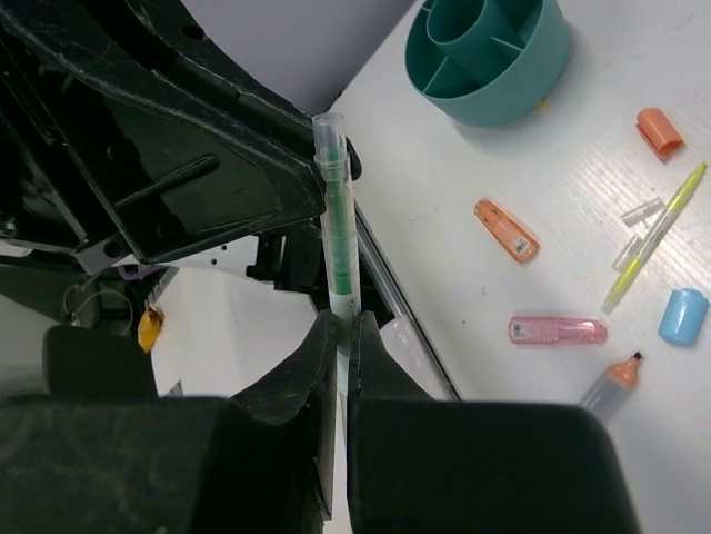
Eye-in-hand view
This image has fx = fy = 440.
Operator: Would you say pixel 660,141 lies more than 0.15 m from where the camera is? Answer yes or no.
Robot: Yes.
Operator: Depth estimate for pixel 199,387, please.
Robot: About 0.797 m.
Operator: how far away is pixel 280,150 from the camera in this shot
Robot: About 0.118 m.
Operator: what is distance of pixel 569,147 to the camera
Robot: About 0.430 m.
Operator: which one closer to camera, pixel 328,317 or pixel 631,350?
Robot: Pixel 328,317.
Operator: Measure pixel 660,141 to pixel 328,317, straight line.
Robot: About 0.365 m.
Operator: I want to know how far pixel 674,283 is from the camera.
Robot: About 0.356 m.
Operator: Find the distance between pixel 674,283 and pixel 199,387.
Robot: About 0.743 m.
